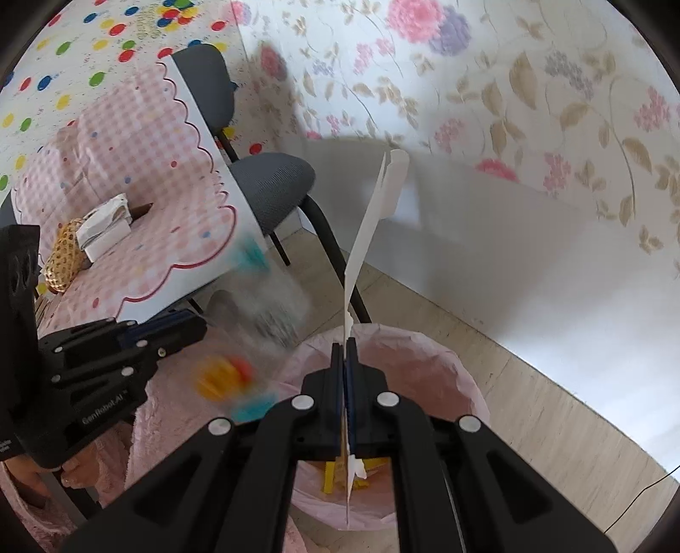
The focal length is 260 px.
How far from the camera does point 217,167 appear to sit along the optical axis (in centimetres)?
48.8

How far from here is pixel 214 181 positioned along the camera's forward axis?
404 millimetres

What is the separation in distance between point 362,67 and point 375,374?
536 mm

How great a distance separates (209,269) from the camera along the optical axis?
0.796 ft

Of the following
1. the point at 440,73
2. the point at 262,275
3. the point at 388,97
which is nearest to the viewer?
the point at 262,275

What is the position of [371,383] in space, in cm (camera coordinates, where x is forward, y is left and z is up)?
(9.0, -1.2, -3.4)

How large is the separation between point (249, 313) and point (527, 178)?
1.350ft

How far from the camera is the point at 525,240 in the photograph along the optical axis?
0.358 meters

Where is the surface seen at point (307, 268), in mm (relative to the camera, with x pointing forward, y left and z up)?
(905, 108, 65)

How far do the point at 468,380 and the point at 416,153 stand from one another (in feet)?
1.312

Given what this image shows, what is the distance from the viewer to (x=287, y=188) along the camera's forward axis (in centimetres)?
28.7

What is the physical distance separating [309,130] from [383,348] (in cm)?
60.5

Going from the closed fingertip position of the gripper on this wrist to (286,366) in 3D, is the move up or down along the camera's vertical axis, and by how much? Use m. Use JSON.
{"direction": "down", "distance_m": 0.070}

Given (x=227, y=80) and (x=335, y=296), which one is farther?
(x=335, y=296)

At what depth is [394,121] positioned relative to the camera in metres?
0.421

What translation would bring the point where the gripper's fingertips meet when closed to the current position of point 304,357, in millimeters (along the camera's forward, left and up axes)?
(219, 49, -60)

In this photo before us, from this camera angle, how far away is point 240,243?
9.96 inches

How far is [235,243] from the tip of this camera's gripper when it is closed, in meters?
0.182

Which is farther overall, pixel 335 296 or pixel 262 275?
pixel 335 296

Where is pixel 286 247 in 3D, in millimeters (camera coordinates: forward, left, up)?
(1020, 209, 158)

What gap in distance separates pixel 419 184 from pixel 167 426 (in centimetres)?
57.9

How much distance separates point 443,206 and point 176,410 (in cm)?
55.1

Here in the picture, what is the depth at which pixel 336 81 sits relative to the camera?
0.443 meters

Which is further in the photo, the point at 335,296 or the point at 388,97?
the point at 335,296

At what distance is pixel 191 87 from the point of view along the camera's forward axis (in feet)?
1.237

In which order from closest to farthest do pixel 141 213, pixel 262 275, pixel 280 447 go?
pixel 280 447, pixel 262 275, pixel 141 213

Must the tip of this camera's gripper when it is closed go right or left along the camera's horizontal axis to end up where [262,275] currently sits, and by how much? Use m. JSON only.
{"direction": "left", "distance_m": 0.065}
